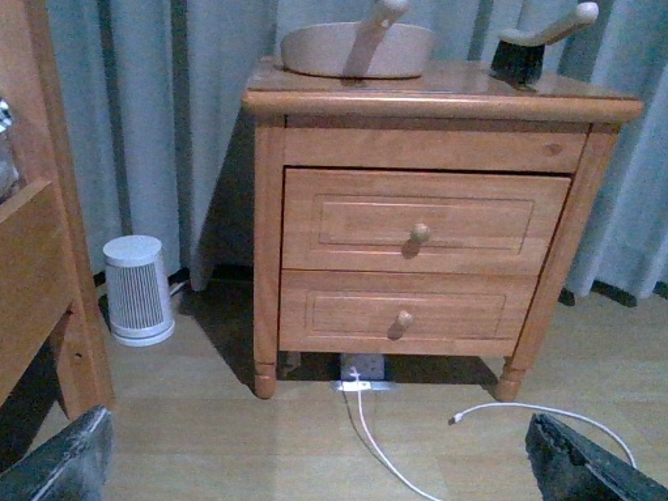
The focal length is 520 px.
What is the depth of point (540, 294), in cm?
76.3
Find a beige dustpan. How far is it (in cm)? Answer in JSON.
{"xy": [357, 47], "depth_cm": 66.9}
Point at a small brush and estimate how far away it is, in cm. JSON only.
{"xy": [535, 45], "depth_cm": 69.3}
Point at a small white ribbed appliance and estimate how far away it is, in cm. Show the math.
Pixel: (137, 288)
Endpoints: (132, 237), (145, 344)
Apparent size = sqrt((145 - 132)**2 + (344 - 237)**2) = 108 px
Real size ~ 20.9 cm
Depth = focal length * real size / apparent size = 520 * 20.9 / 108 = 100.6 cm
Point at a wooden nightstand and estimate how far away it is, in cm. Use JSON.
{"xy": [428, 225], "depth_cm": 71.6}
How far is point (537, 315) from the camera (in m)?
0.782
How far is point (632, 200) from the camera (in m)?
1.090
